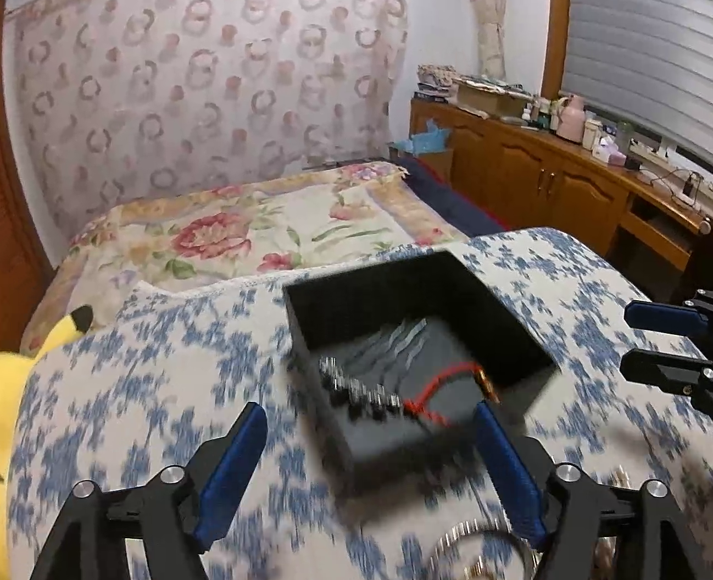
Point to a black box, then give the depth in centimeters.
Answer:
(415, 351), 24.5 centimeters

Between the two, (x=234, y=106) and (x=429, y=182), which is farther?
(x=234, y=106)

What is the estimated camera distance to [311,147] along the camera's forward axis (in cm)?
194.6

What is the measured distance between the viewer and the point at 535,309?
11.29 inches

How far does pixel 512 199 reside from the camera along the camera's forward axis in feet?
4.926

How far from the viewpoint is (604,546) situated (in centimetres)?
11.2

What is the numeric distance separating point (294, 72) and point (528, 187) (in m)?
1.399

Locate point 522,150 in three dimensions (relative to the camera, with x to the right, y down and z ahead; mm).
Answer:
(766, -672, 1363)

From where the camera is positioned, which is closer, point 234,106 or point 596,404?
point 596,404

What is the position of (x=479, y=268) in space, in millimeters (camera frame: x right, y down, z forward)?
(128, -24, 335)

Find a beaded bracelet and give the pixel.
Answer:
[357,389]

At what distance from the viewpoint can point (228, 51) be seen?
4.609 ft

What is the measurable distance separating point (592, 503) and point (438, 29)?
2.519 m

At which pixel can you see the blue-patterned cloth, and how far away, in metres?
(162, 384), 0.218 metres

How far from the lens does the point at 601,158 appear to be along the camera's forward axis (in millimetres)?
1069

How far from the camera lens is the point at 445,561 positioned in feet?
0.426

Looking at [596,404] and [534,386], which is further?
[596,404]

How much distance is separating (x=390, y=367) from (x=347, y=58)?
2025mm

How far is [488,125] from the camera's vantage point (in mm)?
1500

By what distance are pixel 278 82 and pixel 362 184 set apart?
1001 millimetres
